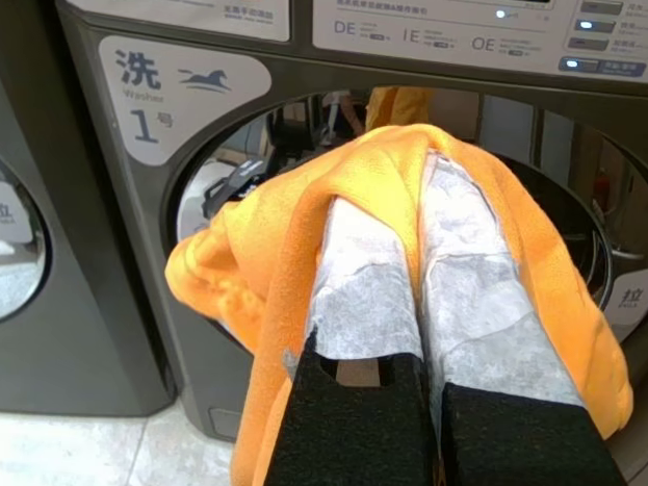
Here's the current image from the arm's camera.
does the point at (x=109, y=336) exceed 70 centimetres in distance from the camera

Yes.

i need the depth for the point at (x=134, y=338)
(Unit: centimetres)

104.9

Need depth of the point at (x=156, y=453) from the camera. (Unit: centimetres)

122.1

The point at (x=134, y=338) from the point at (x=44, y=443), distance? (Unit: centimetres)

34.0

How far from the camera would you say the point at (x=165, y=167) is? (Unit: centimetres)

66.7

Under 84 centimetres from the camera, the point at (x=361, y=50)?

Yes.

